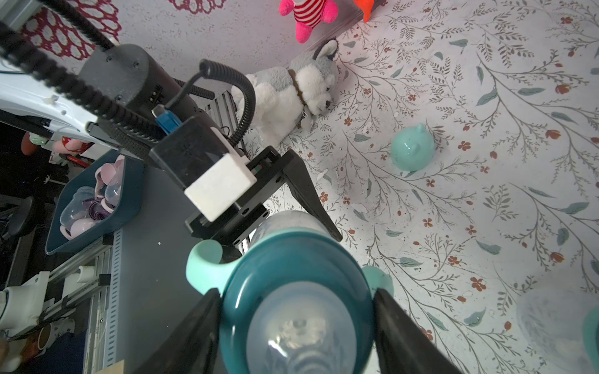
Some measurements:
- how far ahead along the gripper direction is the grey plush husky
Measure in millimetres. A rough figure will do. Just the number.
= 400
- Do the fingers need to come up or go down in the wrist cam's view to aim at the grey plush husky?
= up
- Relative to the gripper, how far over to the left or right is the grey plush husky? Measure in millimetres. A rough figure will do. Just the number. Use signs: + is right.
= -9
